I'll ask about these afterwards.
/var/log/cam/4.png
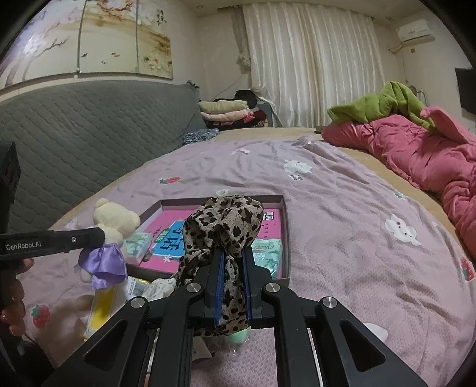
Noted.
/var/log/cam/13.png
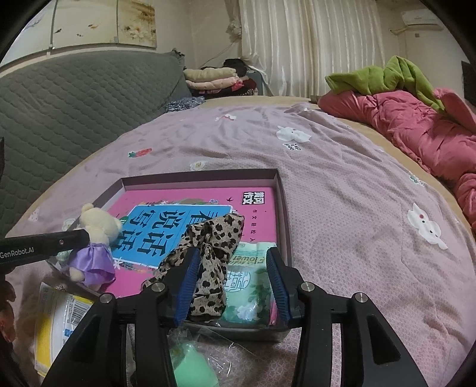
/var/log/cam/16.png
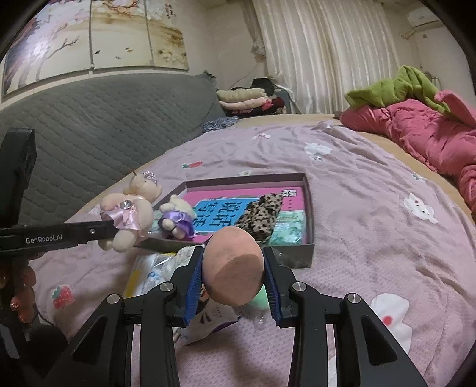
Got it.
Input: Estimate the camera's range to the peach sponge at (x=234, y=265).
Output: 9.3cm.
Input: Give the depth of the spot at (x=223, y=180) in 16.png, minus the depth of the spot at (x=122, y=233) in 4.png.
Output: 25.5cm.
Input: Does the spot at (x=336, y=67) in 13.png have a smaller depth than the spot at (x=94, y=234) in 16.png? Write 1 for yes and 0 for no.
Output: 0
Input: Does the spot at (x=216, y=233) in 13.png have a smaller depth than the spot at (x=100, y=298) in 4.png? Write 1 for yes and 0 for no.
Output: 1
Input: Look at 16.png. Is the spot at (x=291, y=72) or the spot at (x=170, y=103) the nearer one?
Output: The spot at (x=170, y=103).
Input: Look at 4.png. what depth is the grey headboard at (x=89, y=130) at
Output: 59.5cm.
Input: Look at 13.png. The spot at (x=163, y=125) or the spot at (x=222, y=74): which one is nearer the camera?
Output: The spot at (x=163, y=125).
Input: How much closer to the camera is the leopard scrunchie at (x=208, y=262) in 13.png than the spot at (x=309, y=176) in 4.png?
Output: 37.3cm.
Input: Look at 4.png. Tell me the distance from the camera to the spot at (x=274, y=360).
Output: 12.7cm.
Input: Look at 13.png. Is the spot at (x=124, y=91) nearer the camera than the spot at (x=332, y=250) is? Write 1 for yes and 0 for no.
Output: 0
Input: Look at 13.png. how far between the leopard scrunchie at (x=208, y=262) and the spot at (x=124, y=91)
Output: 111.8cm.
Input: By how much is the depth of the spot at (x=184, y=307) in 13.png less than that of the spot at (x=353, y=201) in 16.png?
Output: 21.1cm.
